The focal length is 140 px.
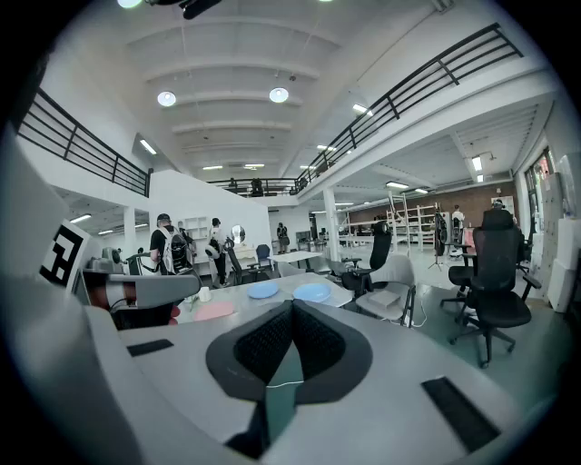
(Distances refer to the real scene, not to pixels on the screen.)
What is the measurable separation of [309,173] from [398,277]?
511.3 centimetres

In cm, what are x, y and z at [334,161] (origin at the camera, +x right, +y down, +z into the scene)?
(133.1, -237.7, 403.9)

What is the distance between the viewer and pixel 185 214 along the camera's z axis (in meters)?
3.455

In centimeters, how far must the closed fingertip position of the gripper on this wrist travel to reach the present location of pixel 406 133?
295.8

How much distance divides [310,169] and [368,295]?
18.307ft

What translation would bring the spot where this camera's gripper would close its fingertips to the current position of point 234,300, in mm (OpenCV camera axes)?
(-411, 414, 770)

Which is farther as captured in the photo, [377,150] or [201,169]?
[201,169]

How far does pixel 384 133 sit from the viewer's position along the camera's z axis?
1.908 metres

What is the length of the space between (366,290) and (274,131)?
23.604 ft

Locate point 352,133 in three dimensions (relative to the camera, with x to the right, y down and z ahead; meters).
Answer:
(1.511, -2.592, 2.872)

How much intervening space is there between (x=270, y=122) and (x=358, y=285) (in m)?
6.866

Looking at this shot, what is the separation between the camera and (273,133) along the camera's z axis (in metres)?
5.762

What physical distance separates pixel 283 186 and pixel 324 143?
9.734 feet

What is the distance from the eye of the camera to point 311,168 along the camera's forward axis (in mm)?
5518

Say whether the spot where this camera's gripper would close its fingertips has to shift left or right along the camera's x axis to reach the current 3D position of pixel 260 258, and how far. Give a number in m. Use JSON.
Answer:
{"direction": "left", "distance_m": 1.019}

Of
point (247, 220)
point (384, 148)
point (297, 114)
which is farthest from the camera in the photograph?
point (297, 114)

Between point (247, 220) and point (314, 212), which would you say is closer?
point (247, 220)

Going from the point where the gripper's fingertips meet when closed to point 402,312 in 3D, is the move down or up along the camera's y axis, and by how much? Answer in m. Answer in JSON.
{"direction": "down", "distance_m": 0.562}

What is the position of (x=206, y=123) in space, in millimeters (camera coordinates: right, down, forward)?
(-3662, -4698, 4245)

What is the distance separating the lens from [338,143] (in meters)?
3.565

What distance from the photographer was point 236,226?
4078 millimetres

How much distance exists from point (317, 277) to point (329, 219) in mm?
3327

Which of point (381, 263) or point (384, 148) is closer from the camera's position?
point (381, 263)

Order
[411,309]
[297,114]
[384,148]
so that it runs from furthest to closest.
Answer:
[297,114], [384,148], [411,309]

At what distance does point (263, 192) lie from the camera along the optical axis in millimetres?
6279

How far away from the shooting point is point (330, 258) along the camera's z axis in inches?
179.12

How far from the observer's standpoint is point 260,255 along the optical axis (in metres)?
4.124
